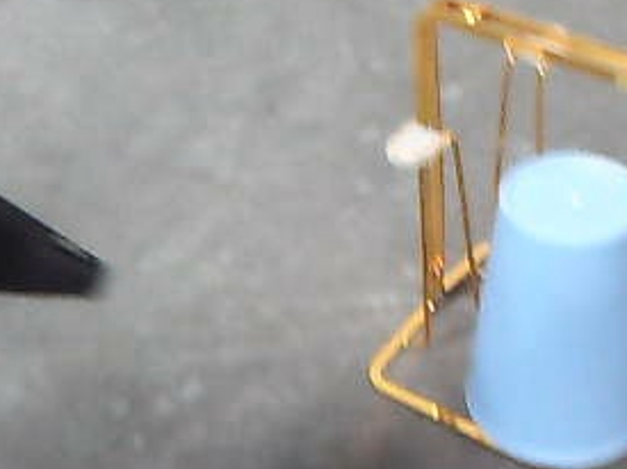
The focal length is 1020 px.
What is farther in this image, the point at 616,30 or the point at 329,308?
the point at 616,30

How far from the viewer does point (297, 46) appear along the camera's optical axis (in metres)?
0.775

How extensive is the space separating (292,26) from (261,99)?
9.9 centimetres

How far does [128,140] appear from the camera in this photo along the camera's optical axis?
707 mm

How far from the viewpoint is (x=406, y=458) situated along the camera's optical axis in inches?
18.77

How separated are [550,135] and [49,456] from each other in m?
0.360

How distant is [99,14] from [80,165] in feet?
0.640

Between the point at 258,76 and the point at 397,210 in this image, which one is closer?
the point at 397,210

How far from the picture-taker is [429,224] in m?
0.511

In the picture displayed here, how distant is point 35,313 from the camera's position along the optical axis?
58.8cm

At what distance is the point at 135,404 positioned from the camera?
1.724 ft

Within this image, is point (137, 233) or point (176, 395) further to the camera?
point (137, 233)

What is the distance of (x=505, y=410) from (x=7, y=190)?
38.5 cm

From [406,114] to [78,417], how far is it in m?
0.299

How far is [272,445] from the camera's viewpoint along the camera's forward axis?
0.494 m

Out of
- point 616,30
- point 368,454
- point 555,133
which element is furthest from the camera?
point 616,30

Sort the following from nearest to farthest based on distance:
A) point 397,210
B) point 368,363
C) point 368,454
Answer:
point 368,454 → point 368,363 → point 397,210

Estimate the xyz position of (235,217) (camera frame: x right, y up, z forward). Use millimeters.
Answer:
(-45, 10, 632)

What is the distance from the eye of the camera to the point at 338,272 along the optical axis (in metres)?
0.583

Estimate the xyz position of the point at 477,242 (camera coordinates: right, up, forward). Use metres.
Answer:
(0.094, -0.004, 0.587)

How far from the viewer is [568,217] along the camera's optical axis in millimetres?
370

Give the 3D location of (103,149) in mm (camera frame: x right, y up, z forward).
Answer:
(-132, 53, 700)

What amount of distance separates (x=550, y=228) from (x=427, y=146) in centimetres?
7.4
